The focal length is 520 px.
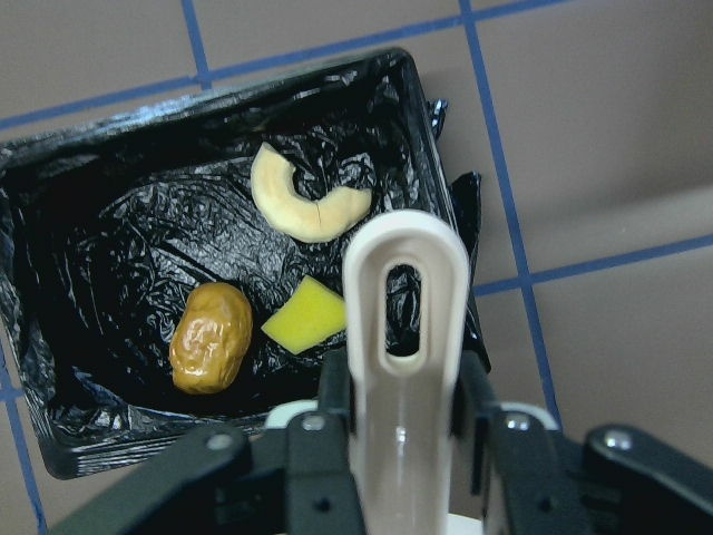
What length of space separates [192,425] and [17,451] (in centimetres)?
19.1

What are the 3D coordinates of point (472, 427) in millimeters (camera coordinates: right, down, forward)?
(26, 37, 118)

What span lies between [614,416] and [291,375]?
278 mm

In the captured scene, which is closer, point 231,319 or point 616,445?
point 616,445

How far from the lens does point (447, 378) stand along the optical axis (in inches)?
5.40

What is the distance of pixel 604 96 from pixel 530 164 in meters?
0.088

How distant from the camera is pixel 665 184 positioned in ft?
1.461

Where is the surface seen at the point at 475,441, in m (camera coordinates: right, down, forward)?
(0.026, 0.040, 0.118)

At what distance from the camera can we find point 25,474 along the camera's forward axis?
459 mm

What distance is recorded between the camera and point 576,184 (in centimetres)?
44.7

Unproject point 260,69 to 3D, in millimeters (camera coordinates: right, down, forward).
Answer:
(-89, -173, 454)

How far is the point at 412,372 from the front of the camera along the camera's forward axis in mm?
146

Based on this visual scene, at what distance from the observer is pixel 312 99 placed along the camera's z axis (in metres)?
0.360

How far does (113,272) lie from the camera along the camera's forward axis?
438mm

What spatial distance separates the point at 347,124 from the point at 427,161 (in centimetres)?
8.2

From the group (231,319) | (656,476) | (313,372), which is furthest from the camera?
(313,372)

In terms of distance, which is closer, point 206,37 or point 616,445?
point 616,445

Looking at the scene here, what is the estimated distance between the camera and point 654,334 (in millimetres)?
442

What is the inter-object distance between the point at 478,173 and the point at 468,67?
11.0 centimetres

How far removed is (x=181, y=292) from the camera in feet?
1.445

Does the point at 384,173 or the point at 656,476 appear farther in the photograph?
the point at 384,173

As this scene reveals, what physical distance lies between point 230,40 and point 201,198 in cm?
14.5

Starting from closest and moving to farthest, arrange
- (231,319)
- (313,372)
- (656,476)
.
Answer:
(656,476) < (231,319) < (313,372)
